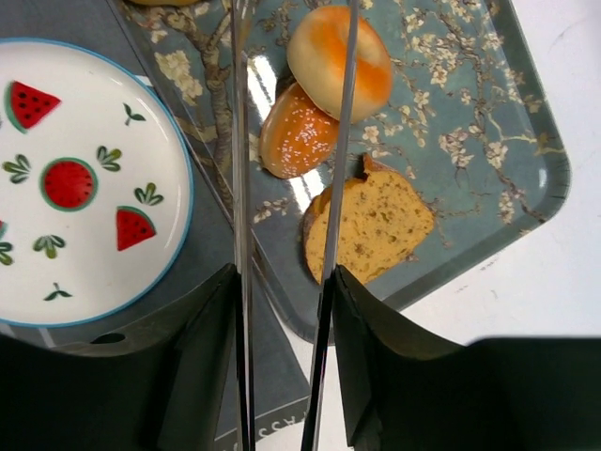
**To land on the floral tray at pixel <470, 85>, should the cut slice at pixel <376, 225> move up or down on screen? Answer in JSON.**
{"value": "up"}

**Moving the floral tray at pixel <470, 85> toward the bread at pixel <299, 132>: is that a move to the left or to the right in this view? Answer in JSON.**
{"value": "left"}

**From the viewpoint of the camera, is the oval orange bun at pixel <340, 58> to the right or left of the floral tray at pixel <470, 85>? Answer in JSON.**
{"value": "left"}

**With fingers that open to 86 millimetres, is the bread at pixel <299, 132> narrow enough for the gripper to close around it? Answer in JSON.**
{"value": true}

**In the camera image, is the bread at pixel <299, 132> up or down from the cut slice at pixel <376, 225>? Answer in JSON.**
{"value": "up"}

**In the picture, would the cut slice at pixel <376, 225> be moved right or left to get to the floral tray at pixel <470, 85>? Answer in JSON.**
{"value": "right"}

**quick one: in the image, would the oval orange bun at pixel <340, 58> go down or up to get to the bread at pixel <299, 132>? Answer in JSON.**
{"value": "down"}

